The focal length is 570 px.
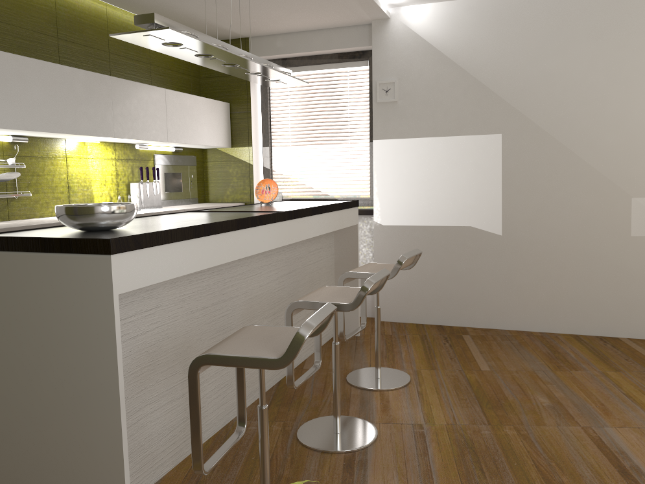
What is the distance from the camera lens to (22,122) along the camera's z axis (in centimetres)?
337

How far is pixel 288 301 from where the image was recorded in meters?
3.90

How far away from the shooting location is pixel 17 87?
334cm

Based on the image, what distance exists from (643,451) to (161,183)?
4.14 m

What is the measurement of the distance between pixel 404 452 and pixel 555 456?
0.70 metres

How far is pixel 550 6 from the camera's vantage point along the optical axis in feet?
14.8

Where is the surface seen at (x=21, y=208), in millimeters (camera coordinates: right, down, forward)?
(-1972, -221, 3781)

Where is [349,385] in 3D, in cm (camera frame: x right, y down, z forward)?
(17, 92, 367)

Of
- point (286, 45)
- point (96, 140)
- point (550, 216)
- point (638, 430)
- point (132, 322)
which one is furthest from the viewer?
point (286, 45)

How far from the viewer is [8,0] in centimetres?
366

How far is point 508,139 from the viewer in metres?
4.72

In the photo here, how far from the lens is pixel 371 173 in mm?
5423

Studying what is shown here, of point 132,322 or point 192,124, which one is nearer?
point 132,322

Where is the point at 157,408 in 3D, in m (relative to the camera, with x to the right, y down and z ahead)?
(-0.73, 0.74, 2.54)

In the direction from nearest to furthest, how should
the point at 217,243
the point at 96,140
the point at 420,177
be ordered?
the point at 217,243 → the point at 96,140 → the point at 420,177

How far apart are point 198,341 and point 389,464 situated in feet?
3.56

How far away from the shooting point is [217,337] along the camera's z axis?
302cm

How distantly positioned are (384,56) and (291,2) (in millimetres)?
983

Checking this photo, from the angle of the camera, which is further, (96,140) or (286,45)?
(286,45)

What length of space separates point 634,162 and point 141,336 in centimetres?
388

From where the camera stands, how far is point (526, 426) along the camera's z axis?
9.91ft

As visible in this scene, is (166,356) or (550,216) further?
(550,216)

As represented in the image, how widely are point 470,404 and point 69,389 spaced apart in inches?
86.8
